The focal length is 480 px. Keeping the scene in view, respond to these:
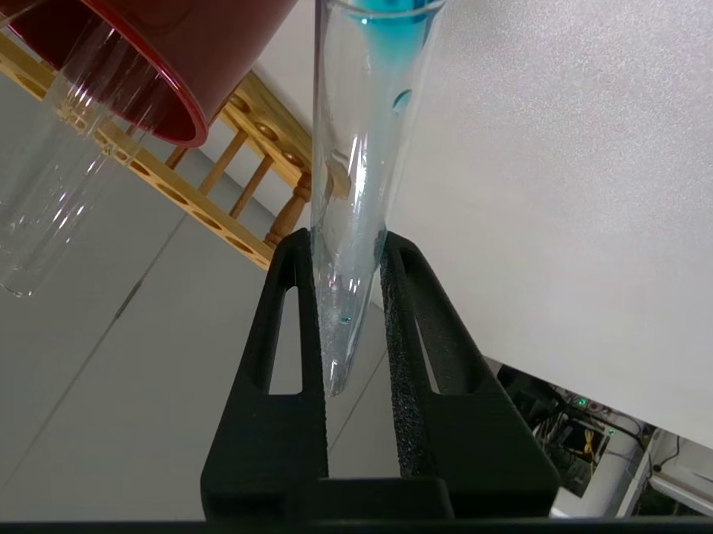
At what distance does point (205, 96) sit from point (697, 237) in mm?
211

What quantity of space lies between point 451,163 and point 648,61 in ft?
0.391

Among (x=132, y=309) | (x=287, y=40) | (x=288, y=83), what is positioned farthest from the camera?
(x=132, y=309)

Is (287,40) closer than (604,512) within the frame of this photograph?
Yes

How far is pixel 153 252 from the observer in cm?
50.5

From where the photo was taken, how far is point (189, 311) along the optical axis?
54.9 cm

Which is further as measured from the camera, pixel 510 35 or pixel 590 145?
pixel 590 145

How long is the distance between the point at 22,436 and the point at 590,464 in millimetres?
2674

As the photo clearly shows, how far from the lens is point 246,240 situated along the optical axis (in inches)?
12.13

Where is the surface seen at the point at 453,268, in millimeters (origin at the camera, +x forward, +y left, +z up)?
(416, -81, -1)

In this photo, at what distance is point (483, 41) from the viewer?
180 mm

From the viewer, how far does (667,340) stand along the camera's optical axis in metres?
0.327

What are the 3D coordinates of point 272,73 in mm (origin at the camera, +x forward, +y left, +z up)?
(275, 50, 113)

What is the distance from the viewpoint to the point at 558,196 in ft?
0.801

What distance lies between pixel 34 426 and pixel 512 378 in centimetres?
216.2

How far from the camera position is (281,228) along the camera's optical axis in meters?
0.341

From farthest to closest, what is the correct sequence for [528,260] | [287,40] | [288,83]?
[528,260], [288,83], [287,40]

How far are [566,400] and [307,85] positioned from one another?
277.4cm

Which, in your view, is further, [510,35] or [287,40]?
[287,40]

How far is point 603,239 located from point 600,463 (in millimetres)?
2655

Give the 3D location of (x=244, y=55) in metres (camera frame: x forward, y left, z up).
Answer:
(0.141, 0.034, 0.064)

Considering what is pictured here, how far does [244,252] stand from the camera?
338 millimetres

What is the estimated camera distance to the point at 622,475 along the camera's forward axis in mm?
2417
